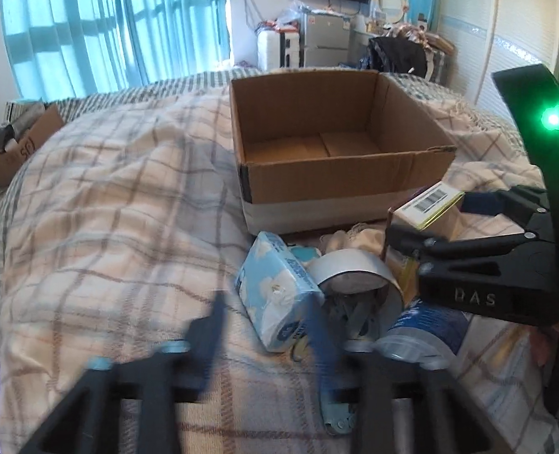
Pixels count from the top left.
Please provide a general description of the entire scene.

An open cardboard box stands on a bed covered with a plaid blanket, with a blue floral pack, a roll and other small items gathered in front of it. A black gripper at the right is at a small carton bearing a barcode, while blurred dark gripper fingers appear at the bottom. Blue curtains and assorted household belongings are visible in the background.

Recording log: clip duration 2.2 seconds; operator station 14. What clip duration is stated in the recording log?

The stated clip duration is 2.2 seconds.

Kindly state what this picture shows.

The picture shows black robotic grippers near an open cardboard box and several small household items on a bed with a plaid blanket.

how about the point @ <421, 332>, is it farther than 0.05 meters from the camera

yes

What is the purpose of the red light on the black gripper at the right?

The light is green, not red.

